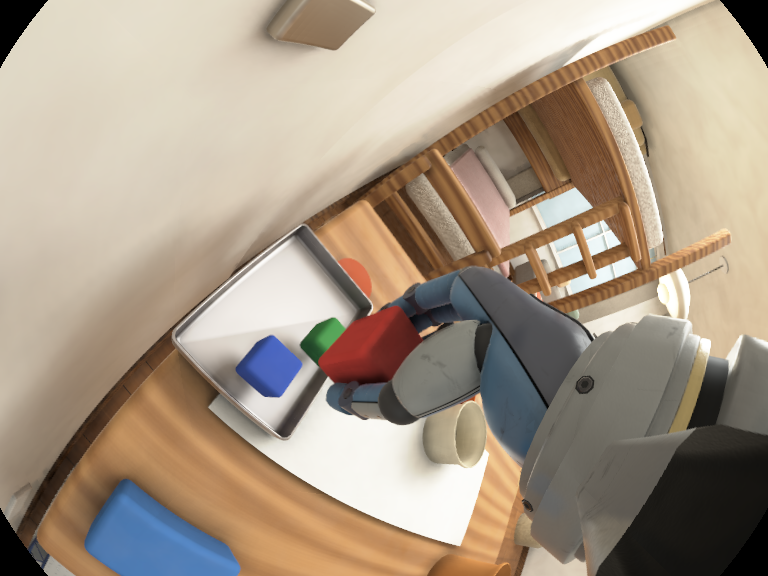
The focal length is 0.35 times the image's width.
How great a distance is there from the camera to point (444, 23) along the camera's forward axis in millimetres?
193

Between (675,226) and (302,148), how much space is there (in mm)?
4415

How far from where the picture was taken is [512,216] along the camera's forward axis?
351.6cm

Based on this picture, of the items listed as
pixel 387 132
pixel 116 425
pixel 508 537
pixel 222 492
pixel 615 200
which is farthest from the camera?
pixel 508 537

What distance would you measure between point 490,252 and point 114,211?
802 millimetres

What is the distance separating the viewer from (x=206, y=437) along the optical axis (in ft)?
0.59

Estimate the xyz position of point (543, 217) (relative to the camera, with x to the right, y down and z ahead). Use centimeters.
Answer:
(231.4, -102.3, 330.3)

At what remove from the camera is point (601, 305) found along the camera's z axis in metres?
3.34

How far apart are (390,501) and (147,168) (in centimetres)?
44.4

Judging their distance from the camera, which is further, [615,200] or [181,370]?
[615,200]

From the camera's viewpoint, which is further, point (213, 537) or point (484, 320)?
point (213, 537)

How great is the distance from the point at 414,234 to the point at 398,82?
121.9cm

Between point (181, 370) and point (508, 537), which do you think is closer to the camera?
point (181, 370)

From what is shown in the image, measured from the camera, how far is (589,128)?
0.90 metres

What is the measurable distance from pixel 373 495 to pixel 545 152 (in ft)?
11.40

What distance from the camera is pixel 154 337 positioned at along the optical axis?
0.57 meters

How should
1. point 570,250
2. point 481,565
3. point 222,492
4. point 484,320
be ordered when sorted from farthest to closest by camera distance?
point 570,250 → point 481,565 → point 222,492 → point 484,320

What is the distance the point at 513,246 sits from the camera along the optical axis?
1397 mm

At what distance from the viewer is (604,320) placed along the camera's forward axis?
3.65 metres

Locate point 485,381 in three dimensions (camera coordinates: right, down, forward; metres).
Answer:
(0.028, 0.026, 0.068)

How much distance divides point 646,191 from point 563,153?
1.61 metres

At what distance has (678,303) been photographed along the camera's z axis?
1314 mm

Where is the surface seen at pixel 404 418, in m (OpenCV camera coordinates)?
(0.007, 0.047, 0.087)
